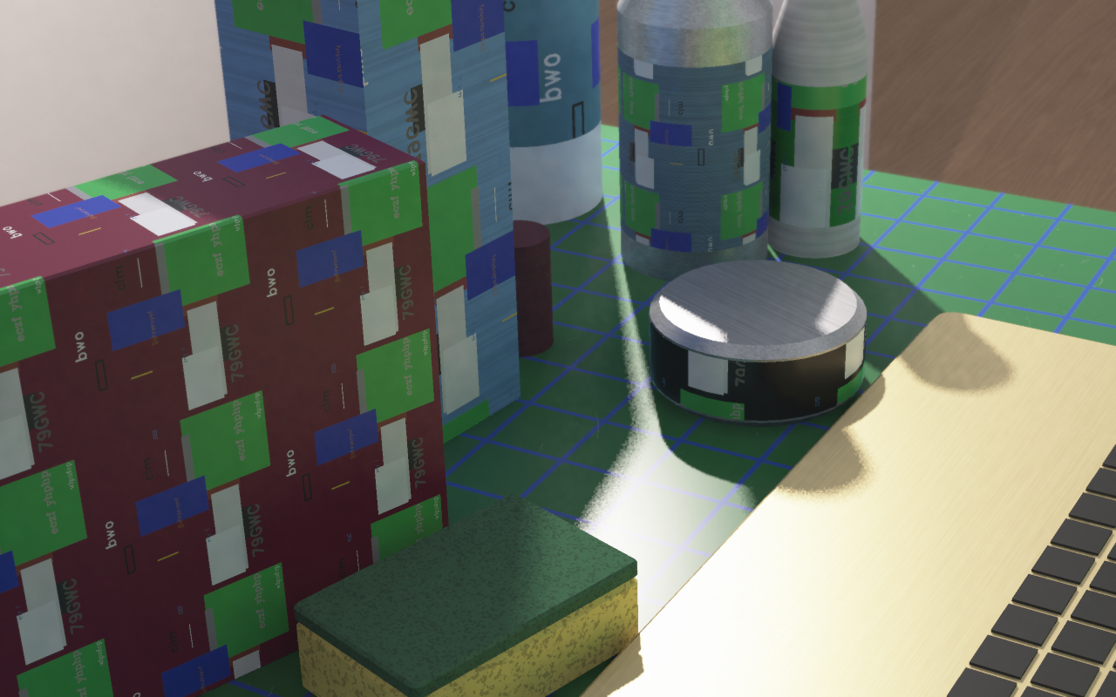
The photo places the can located at (758, 342) at a depth of 73 centimeters.
The estimated depth of the sponge located at (472, 612) from the camera is 58 centimeters.
distance from the spot at pixel (663, 72) to the can located at (758, 342) is roughly 15 centimeters
Of the spot at pixel (463, 350) and the spot at pixel (125, 256), the camera is closer to the spot at pixel (125, 256).
